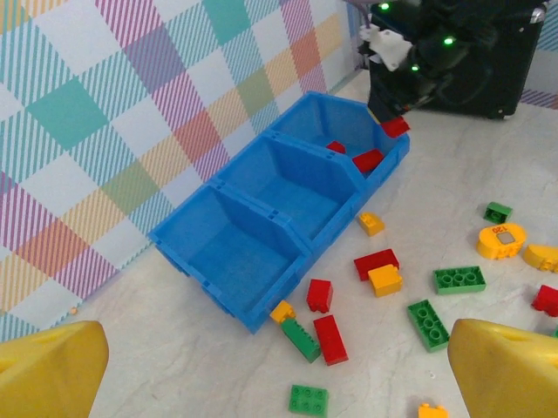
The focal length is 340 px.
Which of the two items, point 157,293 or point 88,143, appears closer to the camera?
point 88,143

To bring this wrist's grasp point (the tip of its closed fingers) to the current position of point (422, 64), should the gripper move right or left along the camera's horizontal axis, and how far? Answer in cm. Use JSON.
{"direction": "right", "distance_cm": 18.5}

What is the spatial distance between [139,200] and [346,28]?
69.2cm

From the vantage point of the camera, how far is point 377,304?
1.709 ft

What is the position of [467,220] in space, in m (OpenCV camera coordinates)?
(0.324, 0.018, 0.570)

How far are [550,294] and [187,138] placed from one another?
0.660 meters

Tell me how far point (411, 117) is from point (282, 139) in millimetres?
323

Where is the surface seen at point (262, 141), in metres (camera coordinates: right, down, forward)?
(-0.023, -0.139, 0.691)

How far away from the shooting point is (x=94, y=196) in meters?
0.634

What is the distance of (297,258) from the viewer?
0.550m

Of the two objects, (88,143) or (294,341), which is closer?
(294,341)

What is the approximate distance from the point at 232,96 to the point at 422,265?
51.4 centimetres

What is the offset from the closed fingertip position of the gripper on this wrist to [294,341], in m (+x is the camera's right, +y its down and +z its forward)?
(0.028, 0.154, 0.397)

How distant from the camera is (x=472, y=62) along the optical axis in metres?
0.629

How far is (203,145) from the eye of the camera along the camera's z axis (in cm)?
75.2

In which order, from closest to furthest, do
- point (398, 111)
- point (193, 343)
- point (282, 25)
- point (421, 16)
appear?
point (421, 16) < point (398, 111) < point (193, 343) < point (282, 25)

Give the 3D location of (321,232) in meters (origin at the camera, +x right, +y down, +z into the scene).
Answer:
(0.079, 0.037, 0.574)

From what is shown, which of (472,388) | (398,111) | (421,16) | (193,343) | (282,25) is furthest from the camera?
(282,25)

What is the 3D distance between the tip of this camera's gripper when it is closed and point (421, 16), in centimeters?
42.3

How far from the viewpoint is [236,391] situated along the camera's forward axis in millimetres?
494

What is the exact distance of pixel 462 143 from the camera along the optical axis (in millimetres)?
682

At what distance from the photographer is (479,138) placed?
679 mm

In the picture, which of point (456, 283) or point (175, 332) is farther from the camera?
point (175, 332)

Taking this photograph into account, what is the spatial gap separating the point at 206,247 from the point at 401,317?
38.0 cm

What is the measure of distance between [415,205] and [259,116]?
1.369 ft

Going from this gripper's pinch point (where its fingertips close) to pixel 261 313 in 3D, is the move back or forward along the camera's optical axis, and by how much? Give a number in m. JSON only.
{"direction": "forward", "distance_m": 0.423}

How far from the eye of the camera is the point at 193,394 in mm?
508
